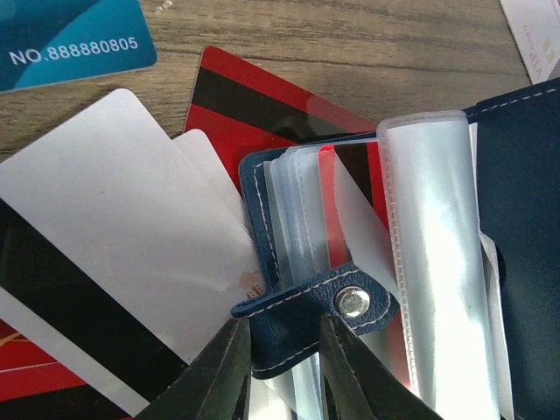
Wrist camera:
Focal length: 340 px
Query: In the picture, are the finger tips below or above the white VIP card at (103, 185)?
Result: The finger tips appear below the white VIP card at (103, 185) in the picture.
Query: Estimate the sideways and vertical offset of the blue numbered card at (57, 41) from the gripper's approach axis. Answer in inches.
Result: Aligning the claw with the blue numbered card at (57, 41) in the tool frame takes 2.1 inches to the left and 2.9 inches up.
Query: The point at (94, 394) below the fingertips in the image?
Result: Yes.
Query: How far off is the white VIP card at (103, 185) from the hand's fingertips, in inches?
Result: From the fingertips, the distance to the white VIP card at (103, 185) comes to 2.4 inches.
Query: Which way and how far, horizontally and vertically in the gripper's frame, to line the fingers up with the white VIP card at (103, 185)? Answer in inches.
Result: The sideways and vertical offset from the gripper's axis to the white VIP card at (103, 185) is 1.8 inches to the left and 1.7 inches up.
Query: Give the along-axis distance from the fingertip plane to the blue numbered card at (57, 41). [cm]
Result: The approach depth from the fingertips to the blue numbered card at (57, 41) is about 1.6 centimetres.
